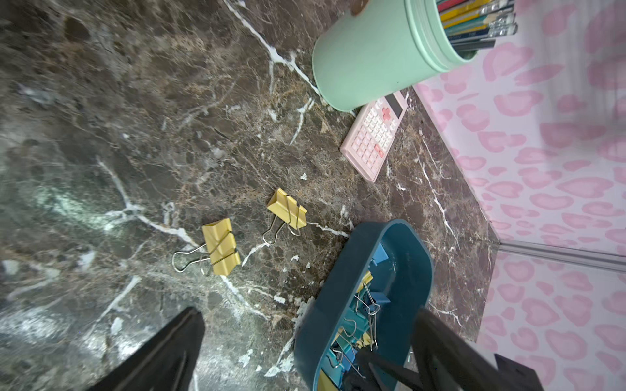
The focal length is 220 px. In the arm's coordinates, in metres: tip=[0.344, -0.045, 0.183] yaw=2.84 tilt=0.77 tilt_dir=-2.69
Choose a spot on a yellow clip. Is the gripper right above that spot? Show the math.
Yellow clip: at (216, 231)
Spot straight below the gripper: (219, 254)
Offset right in the image ≈ -0.004 m
Offset up in the image ≈ 0.022 m
Image right, in the arm's axes = (cos(yaw), sin(yaw)) = (cos(2.84), sin(2.84)) = (-0.955, 0.297)
Image up, in the arm's axes = (-sin(yaw), cos(yaw)) = (-0.297, -0.955)
Move = offset right × image right + offset up × image up = -0.004 × (-0.955, 0.297) + 0.022 × (-0.297, -0.955) = (-0.003, -0.022) m
New position = tip + move = (0.344, -0.045) + (-0.003, -0.022) = (0.341, -0.067) m
Distance to move = √((-0.003)² + (-0.022)²) = 0.022 m
Lined up (within 0.02 m)? 0.022 ≥ 0.02, so no
